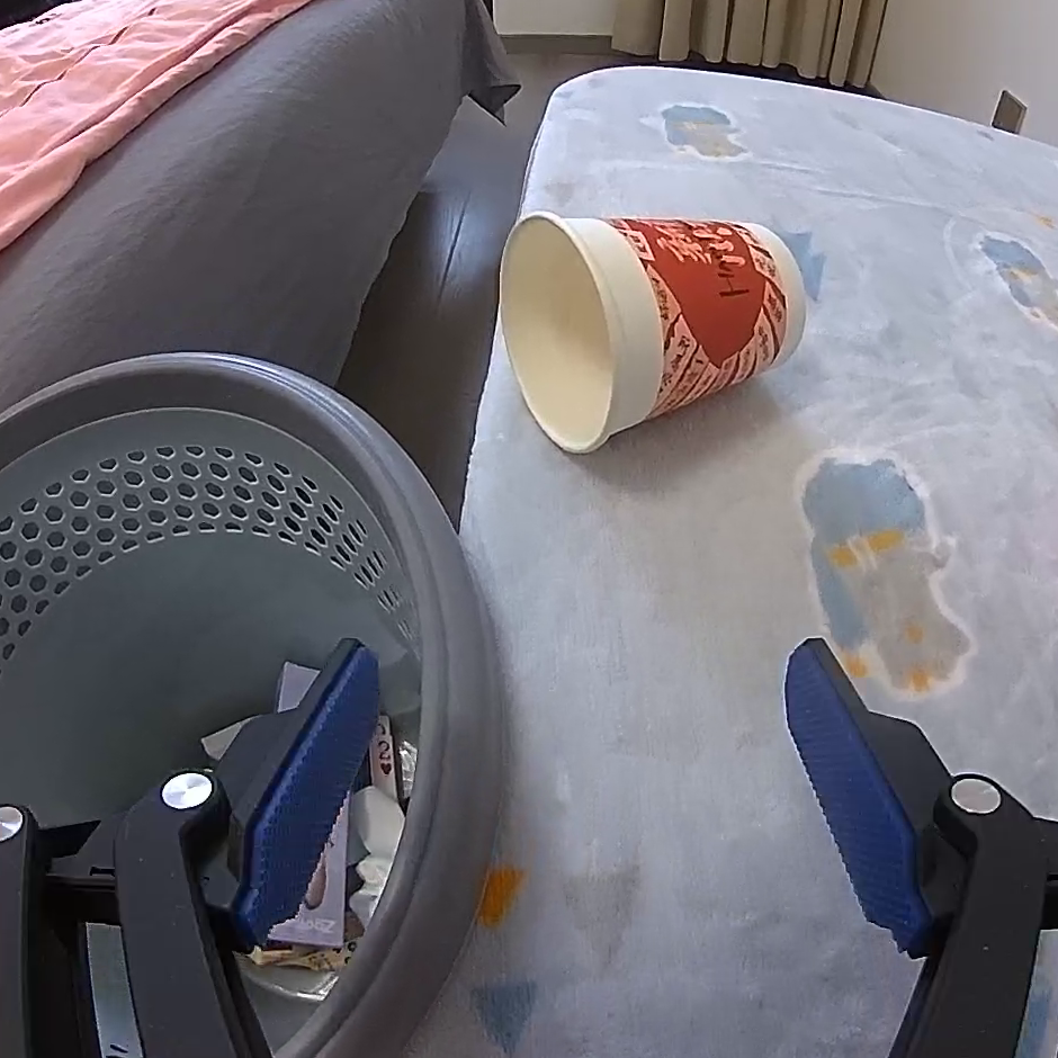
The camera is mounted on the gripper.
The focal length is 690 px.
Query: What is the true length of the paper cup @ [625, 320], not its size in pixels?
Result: My estimate is 9.8 centimetres.
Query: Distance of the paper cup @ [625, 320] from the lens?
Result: 17.2 centimetres or so.
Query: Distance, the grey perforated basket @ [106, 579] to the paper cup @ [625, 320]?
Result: 26.6 centimetres or so.
